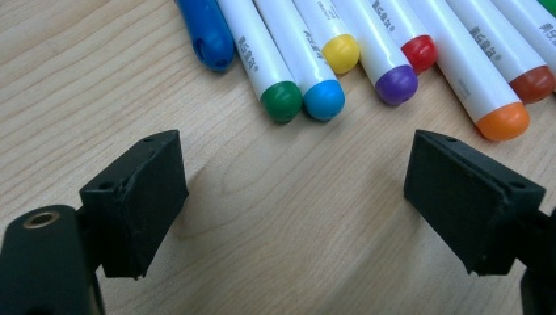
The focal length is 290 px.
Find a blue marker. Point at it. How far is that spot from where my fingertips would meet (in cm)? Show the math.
Where the fingertips would meet: pixel (290, 144), depth ≈ 10.8 cm
Blue marker: pixel (203, 17), depth ≈ 11.5 cm
Forward = object depth − fingertip depth = 11.5 − 10.8 = 0.7 cm
Right of the fingertips ≈ -3.5 cm
Down from the fingertips ≈ -5.2 cm
Total distance = √(forward² + right² + down²) = √(0.7² + (-3.5)² + (-5.2)²) = 6.3 cm
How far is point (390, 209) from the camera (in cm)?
9.8
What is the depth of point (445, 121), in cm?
11.3
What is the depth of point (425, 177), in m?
0.083
